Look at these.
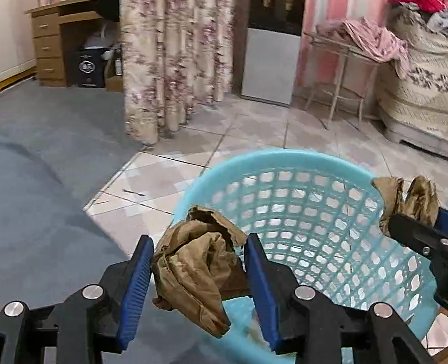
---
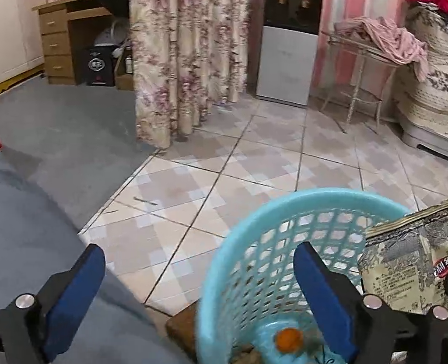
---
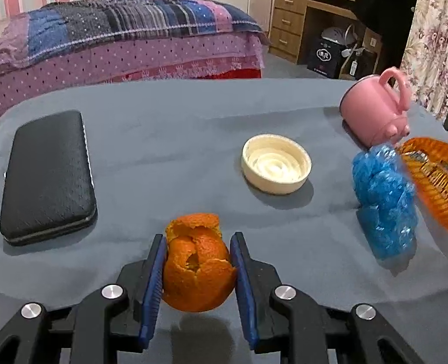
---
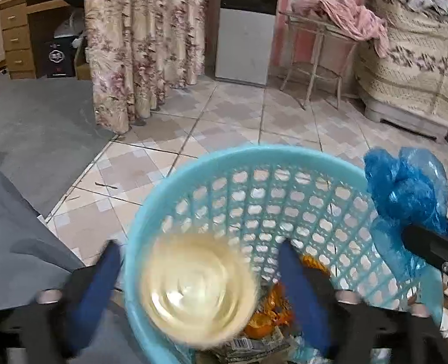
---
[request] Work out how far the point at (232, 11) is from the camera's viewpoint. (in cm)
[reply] 141.3
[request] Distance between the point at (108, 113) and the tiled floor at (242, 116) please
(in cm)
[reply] 68.1
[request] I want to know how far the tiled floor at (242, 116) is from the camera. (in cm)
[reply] 137.7
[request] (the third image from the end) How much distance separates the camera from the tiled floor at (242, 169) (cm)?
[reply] 112.1
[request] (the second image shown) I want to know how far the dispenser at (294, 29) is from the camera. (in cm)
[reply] 142.3
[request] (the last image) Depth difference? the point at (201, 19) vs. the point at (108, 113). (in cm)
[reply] 31.0
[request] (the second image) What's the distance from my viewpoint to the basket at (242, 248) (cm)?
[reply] 20.6
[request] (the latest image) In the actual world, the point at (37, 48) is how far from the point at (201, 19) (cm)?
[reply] 134.4
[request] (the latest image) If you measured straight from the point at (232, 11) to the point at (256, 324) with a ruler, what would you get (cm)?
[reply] 164.0
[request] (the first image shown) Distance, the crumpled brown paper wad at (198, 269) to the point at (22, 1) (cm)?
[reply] 318.1
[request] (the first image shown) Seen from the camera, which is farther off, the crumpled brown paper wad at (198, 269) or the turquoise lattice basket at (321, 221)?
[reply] turquoise lattice basket
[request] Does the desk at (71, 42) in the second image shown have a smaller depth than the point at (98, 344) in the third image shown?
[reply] No.
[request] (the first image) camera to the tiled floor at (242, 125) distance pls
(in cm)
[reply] 148.3
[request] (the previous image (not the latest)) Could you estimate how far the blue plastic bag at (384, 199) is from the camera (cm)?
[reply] 17.5
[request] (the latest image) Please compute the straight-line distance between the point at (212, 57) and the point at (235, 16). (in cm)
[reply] 37.4
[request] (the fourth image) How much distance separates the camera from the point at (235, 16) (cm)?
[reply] 143.4
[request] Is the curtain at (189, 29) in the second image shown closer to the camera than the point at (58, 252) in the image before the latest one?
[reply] No.
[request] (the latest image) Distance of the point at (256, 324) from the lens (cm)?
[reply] 31.1
